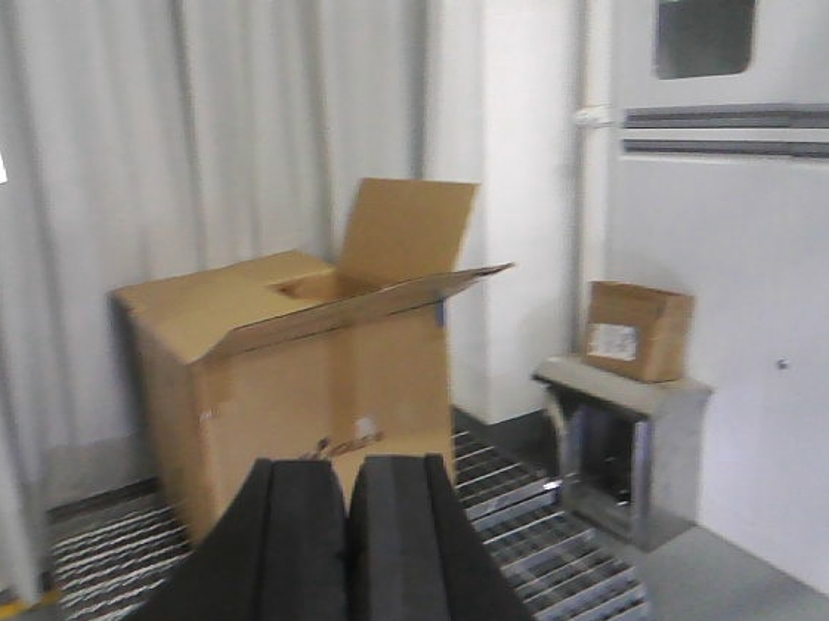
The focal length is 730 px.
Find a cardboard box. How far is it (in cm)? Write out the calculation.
Position in the image: (637, 324)
Endpoints: (630, 376), (643, 287)
Apparent size = √((643 - 630)² + (376 - 287)²) = 90 px
Physical size ≈ 20.1 cm
Distance = focal length · physical size / apparent size = 730 · 20.1 / 90 = 163.0 cm
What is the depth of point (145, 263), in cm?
170.5
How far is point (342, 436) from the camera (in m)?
1.286
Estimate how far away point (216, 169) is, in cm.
172.0
